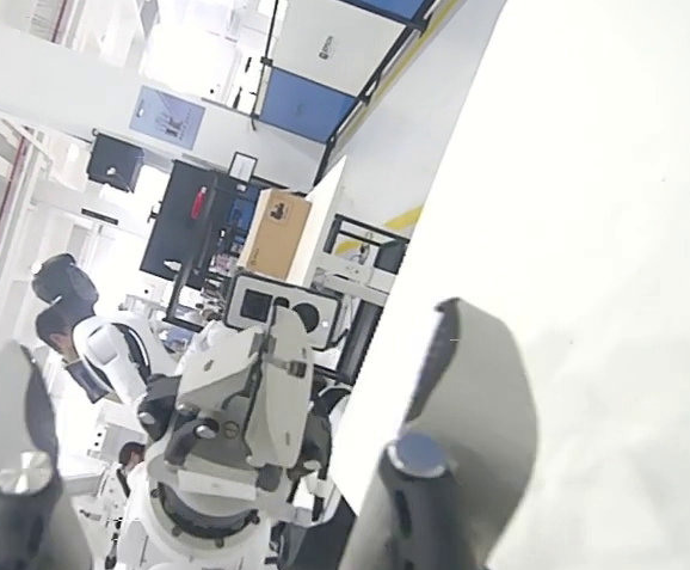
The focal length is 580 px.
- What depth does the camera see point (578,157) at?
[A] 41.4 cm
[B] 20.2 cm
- [A] 41.4 cm
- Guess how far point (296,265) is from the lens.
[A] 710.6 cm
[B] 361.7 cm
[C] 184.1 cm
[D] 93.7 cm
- [C] 184.1 cm
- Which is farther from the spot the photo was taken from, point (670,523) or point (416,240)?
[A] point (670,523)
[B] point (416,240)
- [B] point (416,240)
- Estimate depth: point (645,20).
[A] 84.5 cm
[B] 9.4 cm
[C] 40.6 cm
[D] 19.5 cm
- [C] 40.6 cm
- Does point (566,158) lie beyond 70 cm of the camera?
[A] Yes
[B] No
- [B] No
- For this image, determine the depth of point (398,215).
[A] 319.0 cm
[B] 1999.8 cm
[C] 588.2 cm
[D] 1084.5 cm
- [A] 319.0 cm
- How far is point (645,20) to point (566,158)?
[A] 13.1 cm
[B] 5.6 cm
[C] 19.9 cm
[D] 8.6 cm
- [D] 8.6 cm
